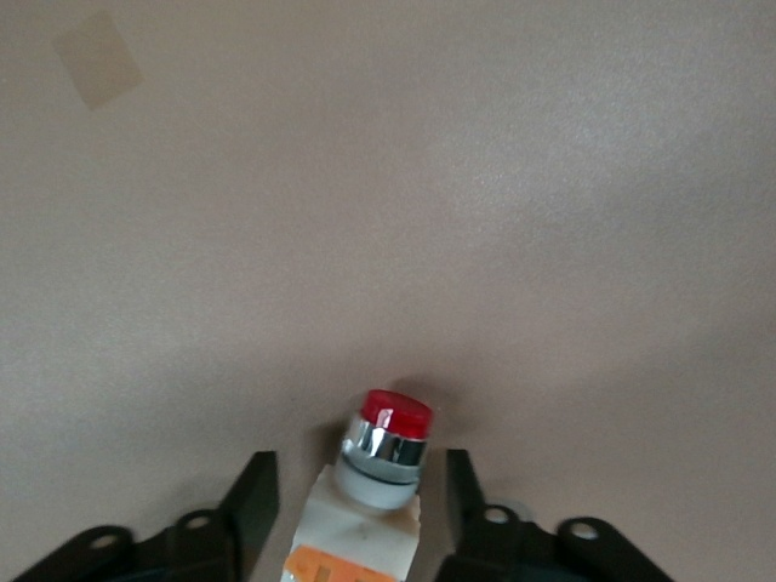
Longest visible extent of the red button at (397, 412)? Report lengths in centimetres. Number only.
2.2

